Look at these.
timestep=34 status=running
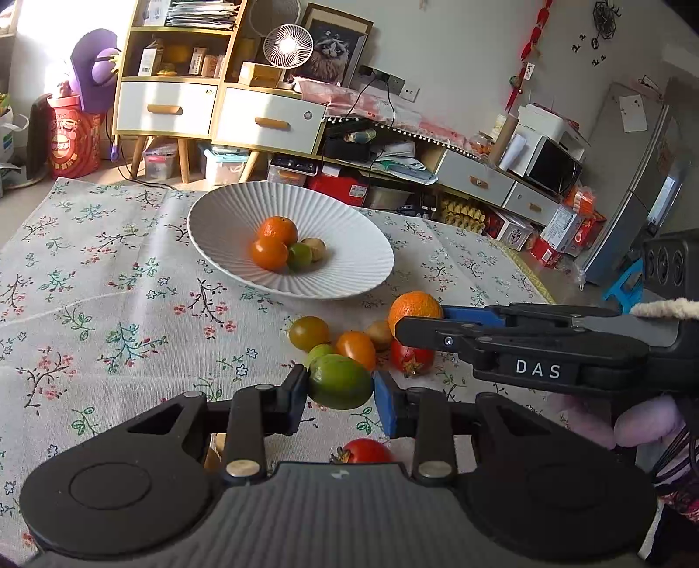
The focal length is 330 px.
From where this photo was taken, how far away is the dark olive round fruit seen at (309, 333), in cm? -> about 24.8 cm
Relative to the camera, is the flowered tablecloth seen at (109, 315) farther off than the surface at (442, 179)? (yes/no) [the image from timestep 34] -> no
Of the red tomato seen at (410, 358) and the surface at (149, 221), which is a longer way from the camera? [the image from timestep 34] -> the surface at (149, 221)
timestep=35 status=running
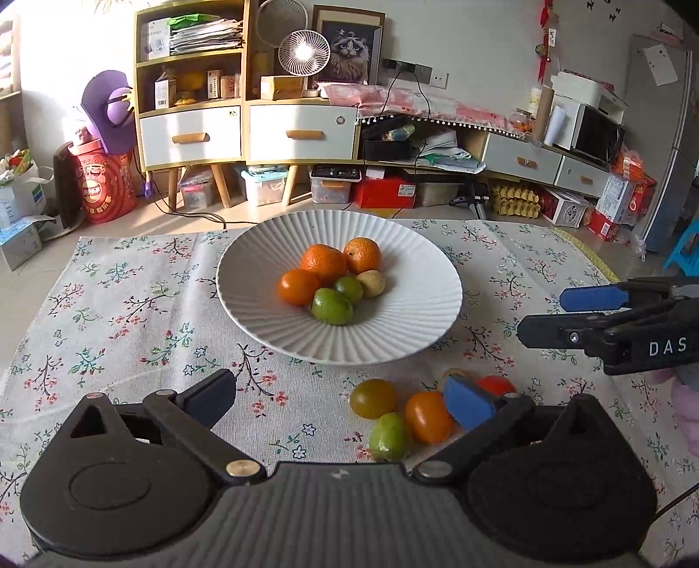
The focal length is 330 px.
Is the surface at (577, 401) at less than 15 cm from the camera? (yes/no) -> yes
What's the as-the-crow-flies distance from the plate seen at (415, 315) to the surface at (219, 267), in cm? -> about 16.6 cm
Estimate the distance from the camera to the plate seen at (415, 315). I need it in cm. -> about 26.2 cm
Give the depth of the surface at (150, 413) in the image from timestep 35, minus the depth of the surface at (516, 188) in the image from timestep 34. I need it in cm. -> -134.8 cm
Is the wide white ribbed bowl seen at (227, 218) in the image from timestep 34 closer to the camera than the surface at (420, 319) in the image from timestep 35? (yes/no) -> no
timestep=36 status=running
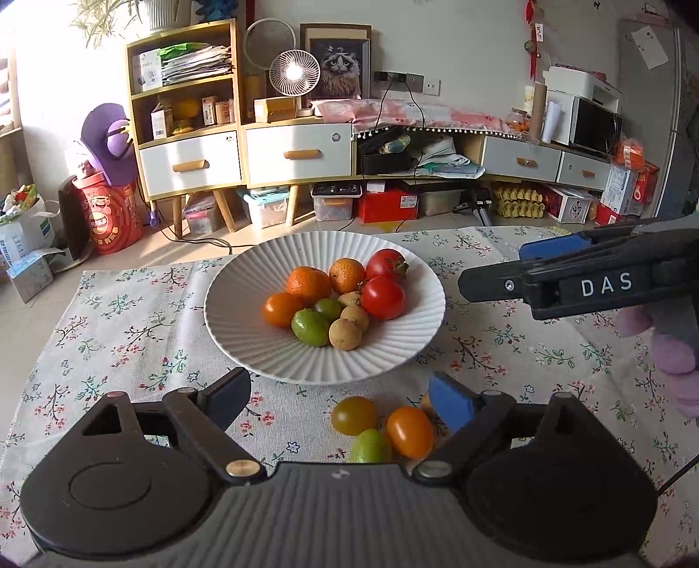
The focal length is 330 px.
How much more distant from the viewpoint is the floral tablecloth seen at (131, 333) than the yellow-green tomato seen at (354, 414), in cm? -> about 7.8 cm
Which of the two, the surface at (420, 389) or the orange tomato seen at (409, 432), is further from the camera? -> the surface at (420, 389)
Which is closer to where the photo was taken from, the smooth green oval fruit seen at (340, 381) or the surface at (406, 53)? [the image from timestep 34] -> the smooth green oval fruit seen at (340, 381)
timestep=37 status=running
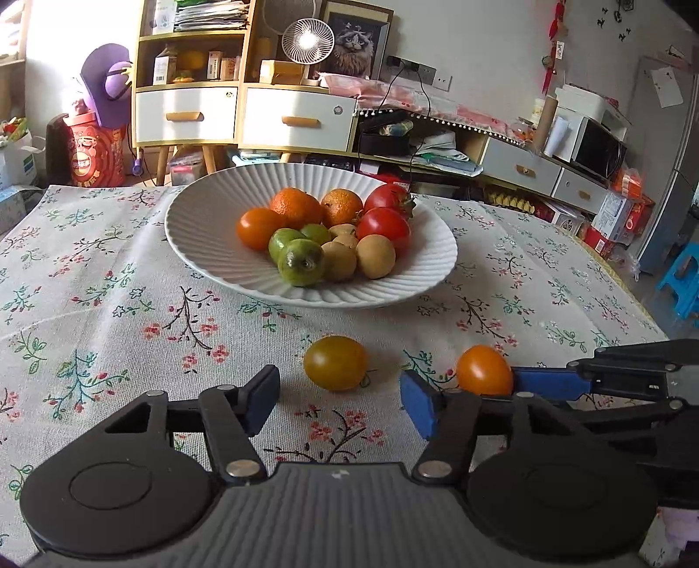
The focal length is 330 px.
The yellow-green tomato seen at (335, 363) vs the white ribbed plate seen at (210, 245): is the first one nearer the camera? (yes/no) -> yes
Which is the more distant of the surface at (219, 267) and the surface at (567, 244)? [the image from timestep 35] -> the surface at (567, 244)
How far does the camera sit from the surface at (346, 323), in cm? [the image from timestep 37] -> about 20.0 cm
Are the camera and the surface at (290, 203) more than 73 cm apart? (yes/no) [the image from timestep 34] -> no
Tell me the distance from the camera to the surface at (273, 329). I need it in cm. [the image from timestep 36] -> about 27.6 cm
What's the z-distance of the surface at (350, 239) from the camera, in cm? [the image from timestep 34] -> about 36.4 cm
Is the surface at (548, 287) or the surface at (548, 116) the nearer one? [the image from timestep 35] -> the surface at (548, 287)
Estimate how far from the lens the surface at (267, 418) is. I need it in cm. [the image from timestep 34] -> about 9.8 cm
